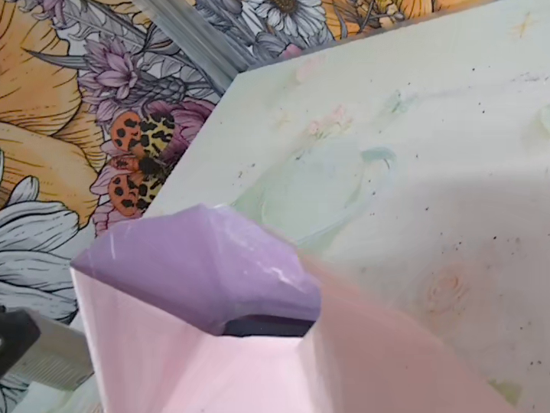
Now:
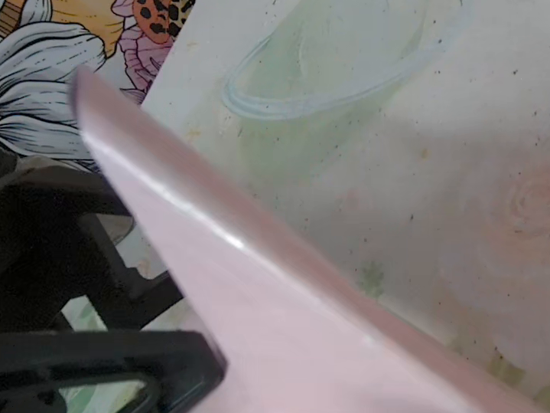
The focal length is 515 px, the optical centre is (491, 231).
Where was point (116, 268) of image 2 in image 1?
moved
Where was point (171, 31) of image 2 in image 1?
[140, 205]
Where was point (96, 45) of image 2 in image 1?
[71, 219]
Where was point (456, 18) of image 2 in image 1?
[385, 178]
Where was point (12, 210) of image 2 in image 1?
moved
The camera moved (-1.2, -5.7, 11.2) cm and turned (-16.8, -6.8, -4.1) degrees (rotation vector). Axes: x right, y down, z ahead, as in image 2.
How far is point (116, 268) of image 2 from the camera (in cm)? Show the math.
In image 1: it moved, so can't triangulate
Depth by eye: about 19.7 cm
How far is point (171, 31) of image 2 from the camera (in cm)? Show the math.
In image 1: (140, 205)
Lens distortion: small, but non-square pixels can throw off triangulation
Depth by eye: about 63.7 cm
